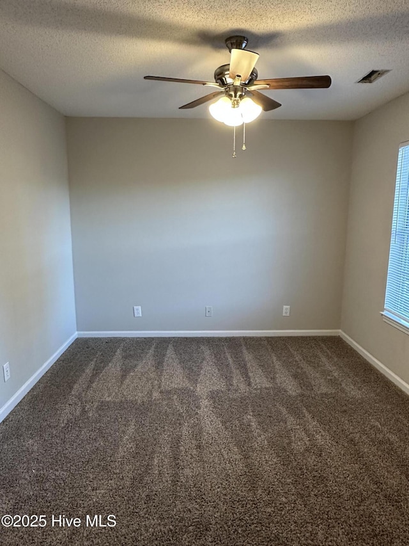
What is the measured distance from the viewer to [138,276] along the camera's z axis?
12.2ft

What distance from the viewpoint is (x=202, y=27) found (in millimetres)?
1722

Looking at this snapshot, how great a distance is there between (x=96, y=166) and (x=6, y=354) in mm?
2118

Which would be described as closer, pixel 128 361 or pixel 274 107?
pixel 274 107

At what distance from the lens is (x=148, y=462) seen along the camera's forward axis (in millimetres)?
1928

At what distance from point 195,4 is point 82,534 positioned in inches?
101

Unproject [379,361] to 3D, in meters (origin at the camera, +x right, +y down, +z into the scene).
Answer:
(1.67, 0.85, 3.05)

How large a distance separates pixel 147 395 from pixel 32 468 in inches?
37.0

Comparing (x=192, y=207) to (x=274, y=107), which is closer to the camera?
(x=274, y=107)

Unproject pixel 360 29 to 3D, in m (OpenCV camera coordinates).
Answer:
(0.84, -1.32, 1.73)

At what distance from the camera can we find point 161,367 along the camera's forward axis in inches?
122

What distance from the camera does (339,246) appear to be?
373 cm

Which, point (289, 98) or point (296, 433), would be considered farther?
point (289, 98)

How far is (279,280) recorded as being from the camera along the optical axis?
3779mm

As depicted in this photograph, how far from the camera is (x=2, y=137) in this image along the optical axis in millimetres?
2295

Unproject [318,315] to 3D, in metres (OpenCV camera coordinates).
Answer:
(1.38, 0.51, 3.87)

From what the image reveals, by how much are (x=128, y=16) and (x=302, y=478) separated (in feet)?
8.67

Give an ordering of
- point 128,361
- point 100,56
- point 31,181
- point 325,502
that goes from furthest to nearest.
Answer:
1. point 128,361
2. point 31,181
3. point 100,56
4. point 325,502

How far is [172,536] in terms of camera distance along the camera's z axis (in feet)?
4.91

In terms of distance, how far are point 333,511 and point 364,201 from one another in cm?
276

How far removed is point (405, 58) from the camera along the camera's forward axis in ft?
6.69

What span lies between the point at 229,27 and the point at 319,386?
8.77 ft

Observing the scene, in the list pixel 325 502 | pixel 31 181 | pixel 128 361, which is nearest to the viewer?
pixel 325 502
